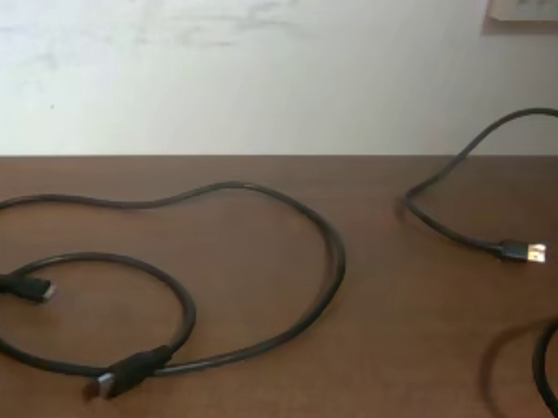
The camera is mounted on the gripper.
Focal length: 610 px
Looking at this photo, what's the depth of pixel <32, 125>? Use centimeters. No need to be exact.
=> 58
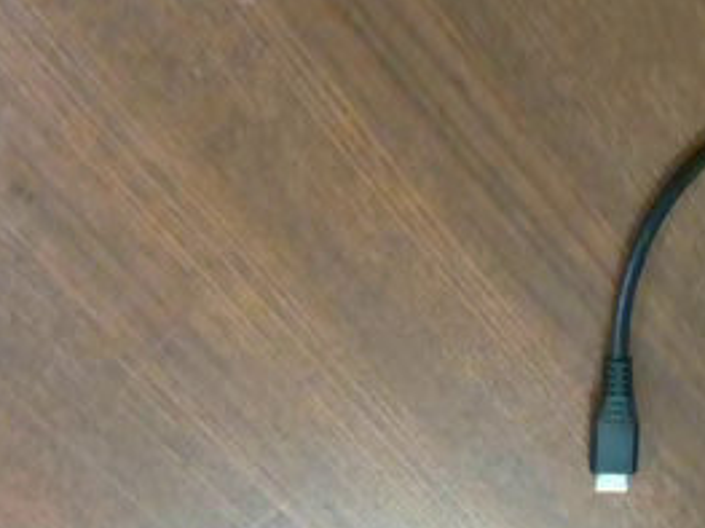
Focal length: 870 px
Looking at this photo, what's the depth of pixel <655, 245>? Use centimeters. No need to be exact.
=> 26
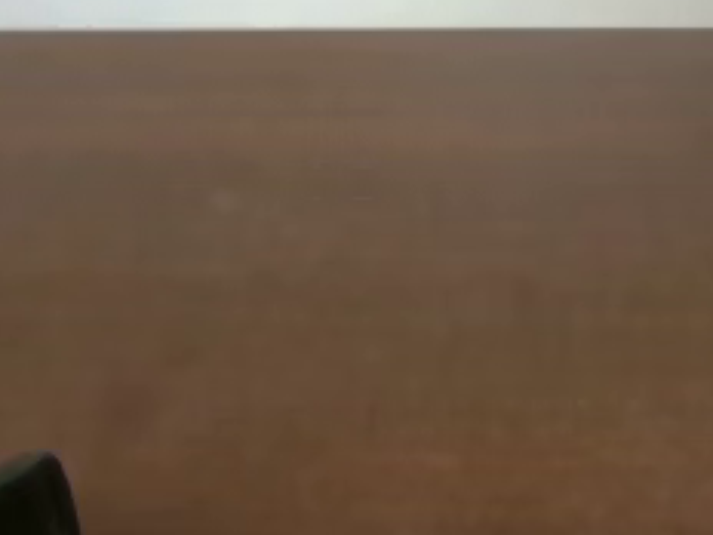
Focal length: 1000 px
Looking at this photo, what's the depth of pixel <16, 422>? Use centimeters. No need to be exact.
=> 38
